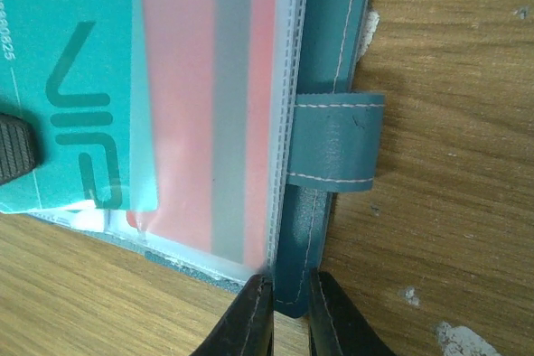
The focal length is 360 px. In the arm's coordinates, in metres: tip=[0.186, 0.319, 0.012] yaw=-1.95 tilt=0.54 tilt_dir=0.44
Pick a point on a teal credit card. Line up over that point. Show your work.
Teal credit card: at (73, 55)
Going straight down, the gripper lands at: (292, 293)
Gap right in the image: about -0.060 m
Gap up in the image: about 0.066 m
Image right, in the arm's axes = (cos(yaw), sin(yaw)) = (cos(-1.95), sin(-1.95)) = (-0.370, -0.929)
Image up, in the arm's axes = (-sin(yaw), cos(yaw)) = (0.929, -0.370)
Move = gap right * image right + gap up * image up = -0.060 * (-0.370, -0.929) + 0.066 * (0.929, -0.370) = (0.084, 0.031) m
Target = tip + move = (0.186, 0.319) + (0.084, 0.031) = (0.270, 0.350) m
Length of the move = sqrt(0.084^2 + 0.031^2) = 0.090 m
Lined up to begin with (within 0.02 m)? 0.090 >= 0.02, so no
